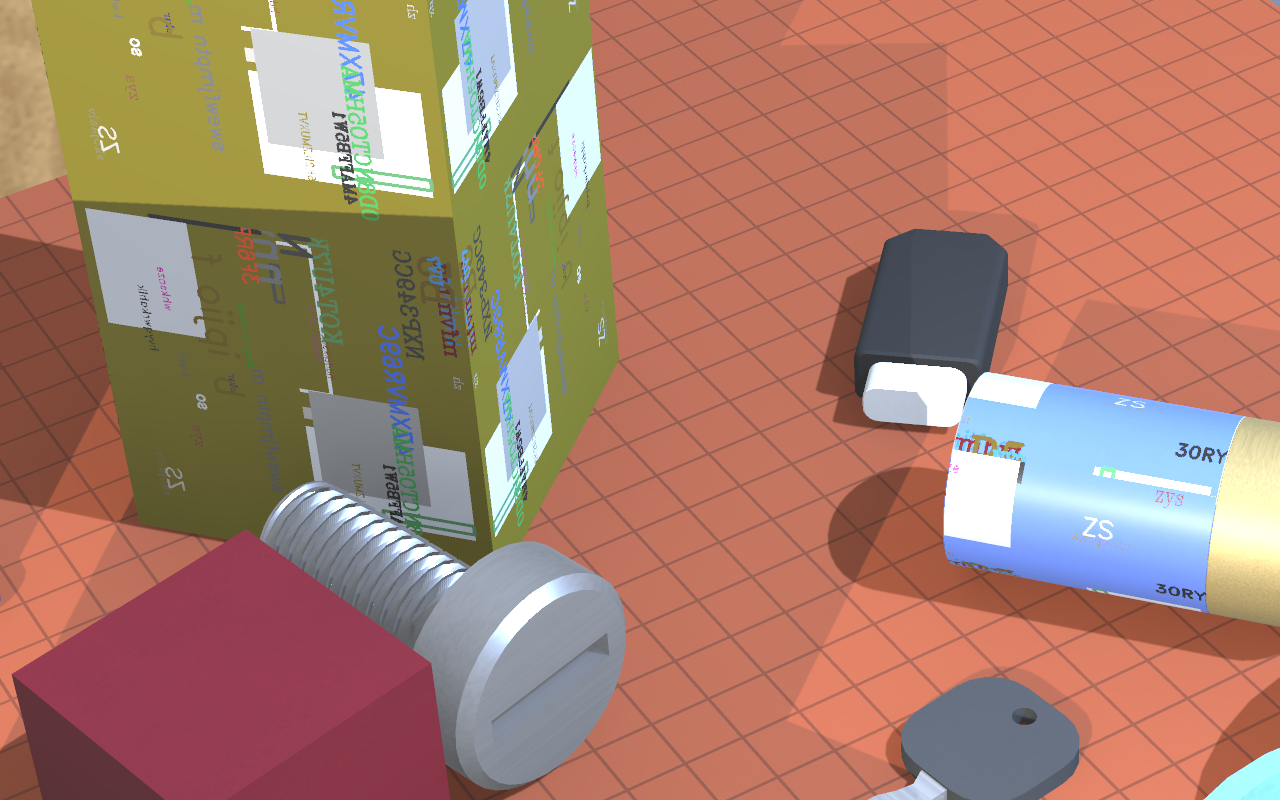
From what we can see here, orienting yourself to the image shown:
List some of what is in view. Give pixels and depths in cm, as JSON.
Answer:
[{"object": "plug", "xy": [930, 325], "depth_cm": 60.5}, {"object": "key", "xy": [987, 745], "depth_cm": 53.2}]

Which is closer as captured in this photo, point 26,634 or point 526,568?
point 526,568

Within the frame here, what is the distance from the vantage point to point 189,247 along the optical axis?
54.6 centimetres

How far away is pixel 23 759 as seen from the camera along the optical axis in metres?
0.55

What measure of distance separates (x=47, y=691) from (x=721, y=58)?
256mm

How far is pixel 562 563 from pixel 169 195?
3.47 inches

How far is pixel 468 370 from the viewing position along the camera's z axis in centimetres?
54.3

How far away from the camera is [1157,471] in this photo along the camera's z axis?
21.25 inches

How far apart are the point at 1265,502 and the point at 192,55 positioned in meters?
0.18

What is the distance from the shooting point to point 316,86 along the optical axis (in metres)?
0.52

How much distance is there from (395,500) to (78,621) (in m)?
0.06

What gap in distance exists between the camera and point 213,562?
516 millimetres

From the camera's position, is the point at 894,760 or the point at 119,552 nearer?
the point at 894,760

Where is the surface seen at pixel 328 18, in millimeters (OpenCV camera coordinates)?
(-47, -58, 507)

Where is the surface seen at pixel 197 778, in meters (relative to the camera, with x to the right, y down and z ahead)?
(-0.063, 0.054, 0.479)

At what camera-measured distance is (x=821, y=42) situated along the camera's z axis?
2.300ft

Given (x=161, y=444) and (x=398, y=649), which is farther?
(x=161, y=444)

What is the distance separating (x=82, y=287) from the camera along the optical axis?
2.132ft
